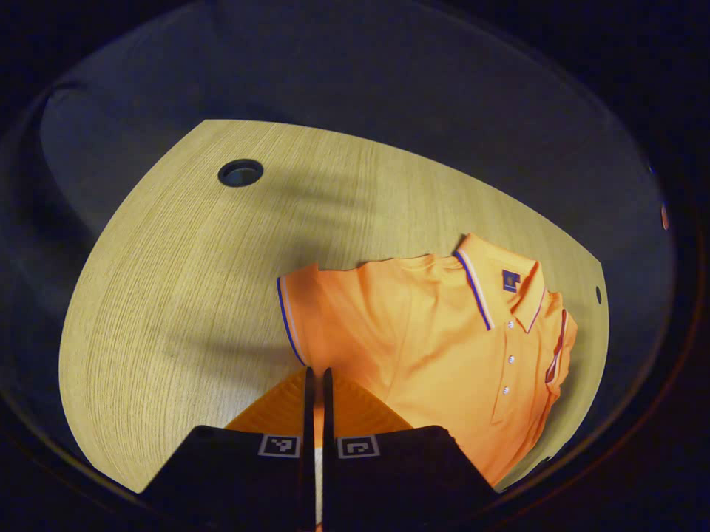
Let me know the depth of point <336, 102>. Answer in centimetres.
Point <336, 102> sits about 24.3 centimetres away.
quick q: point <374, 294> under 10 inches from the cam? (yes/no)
yes
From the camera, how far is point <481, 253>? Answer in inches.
Its depth is about 10.4 inches.
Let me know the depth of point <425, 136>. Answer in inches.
Looks like 11.3 inches.
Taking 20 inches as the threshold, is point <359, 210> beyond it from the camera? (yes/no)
no
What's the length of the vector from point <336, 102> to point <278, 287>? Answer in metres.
Somewhere around 0.277 metres.
